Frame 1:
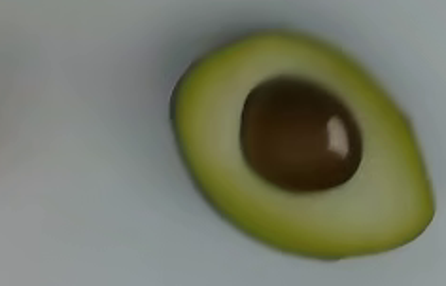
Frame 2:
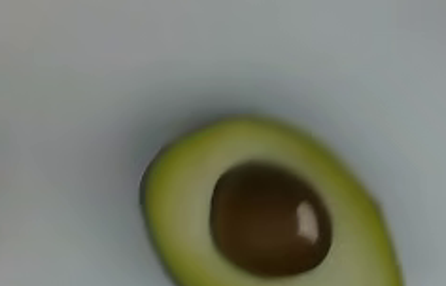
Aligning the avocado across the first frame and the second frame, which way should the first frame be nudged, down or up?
down

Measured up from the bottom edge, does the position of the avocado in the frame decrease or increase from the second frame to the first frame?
increase

